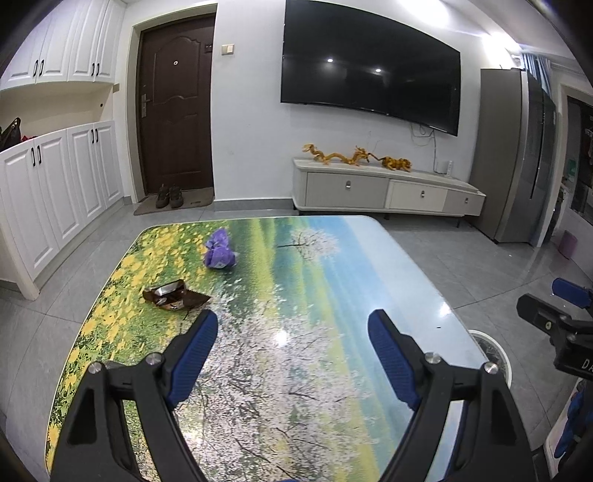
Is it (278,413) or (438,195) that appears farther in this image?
(438,195)

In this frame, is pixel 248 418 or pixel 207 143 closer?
pixel 248 418

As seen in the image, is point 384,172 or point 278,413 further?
point 384,172

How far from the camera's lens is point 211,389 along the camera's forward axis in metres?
0.19

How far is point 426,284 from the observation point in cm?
34.5

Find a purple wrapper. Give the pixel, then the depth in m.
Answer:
[219,250], 0.337 m

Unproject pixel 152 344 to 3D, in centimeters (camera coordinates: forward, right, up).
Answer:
(22.8, -17.7, -11.8)

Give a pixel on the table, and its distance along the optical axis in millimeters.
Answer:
[334,282], 349 millimeters

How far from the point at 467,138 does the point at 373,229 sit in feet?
6.92

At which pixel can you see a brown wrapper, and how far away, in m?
(174, 296), 0.267 m

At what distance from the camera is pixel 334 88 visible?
1247 mm

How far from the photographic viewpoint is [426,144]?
5.140 feet

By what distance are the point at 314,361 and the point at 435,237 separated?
66.17 inches

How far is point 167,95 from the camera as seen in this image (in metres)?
1.60

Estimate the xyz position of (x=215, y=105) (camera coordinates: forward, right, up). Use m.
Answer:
(1.287, -0.547, 1.010)

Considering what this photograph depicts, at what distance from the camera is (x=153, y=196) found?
2054mm

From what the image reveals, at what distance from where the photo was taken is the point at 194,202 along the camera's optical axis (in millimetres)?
1870

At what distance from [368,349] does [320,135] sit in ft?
5.13

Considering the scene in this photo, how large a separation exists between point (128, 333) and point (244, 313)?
0.17m

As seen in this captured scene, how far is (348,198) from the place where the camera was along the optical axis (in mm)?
1470
